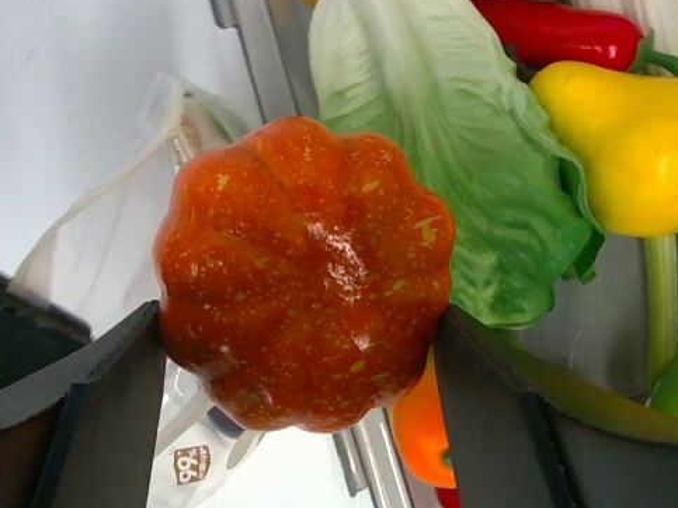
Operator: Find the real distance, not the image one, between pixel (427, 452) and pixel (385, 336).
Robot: 109 millimetres
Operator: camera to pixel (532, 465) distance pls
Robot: 86 millimetres
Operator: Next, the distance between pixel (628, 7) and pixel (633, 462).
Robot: 254 millimetres
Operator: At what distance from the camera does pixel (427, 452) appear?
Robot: 218 millimetres
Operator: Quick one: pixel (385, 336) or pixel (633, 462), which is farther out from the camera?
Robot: pixel (385, 336)
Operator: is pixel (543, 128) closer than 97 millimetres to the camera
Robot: nope
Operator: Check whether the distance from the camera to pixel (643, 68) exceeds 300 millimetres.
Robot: nope
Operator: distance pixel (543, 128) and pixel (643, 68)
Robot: 63 millimetres
